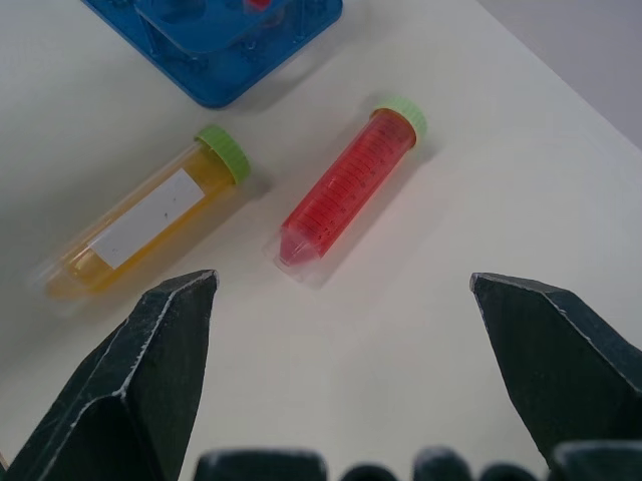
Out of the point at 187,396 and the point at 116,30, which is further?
the point at 116,30

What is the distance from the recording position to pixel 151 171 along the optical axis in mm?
240

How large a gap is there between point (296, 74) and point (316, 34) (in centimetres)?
3.8

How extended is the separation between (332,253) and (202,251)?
7.7cm

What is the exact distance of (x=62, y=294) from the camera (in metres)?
0.210

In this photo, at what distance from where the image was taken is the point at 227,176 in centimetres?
22.3

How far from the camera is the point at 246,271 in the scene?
22.9 cm

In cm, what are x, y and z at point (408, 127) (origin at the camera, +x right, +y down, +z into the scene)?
(5.8, -7.0, 24.6)

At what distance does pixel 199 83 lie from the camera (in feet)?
0.830

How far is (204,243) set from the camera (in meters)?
0.231

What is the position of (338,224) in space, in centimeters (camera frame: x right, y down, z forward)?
(1.3, -0.8, 22.5)

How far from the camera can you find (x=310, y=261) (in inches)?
8.79

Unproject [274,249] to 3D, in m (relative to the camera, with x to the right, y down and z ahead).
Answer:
(-0.025, 0.006, 0.236)

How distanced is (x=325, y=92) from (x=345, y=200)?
9.8cm

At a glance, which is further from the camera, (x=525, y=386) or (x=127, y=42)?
(x=127, y=42)

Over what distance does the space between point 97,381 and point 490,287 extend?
0.274 feet

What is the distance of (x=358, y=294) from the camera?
234 mm

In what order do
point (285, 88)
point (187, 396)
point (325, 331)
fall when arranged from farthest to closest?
point (285, 88) → point (325, 331) → point (187, 396)

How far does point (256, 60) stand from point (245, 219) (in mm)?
112

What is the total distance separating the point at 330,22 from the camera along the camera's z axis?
11.58 inches

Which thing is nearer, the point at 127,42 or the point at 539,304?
the point at 539,304

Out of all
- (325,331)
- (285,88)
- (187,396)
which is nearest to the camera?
(187,396)

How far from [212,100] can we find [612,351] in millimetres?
247
